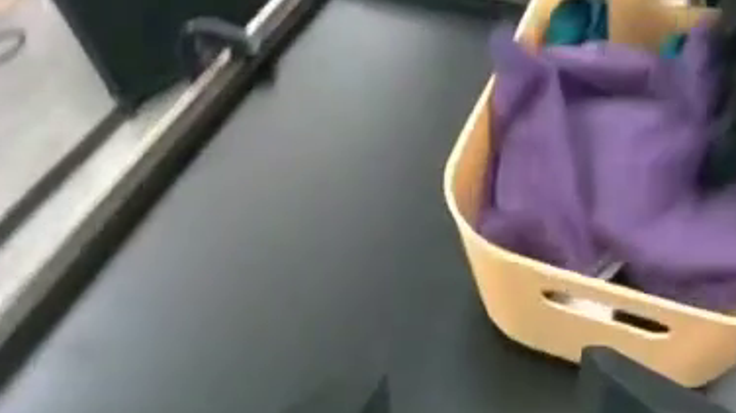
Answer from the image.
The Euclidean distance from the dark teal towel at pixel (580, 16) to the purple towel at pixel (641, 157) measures 0.14 m.
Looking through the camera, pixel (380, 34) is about 0.60 m away.
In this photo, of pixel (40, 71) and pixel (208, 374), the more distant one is pixel (40, 71).
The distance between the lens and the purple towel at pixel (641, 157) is 0.31 m.
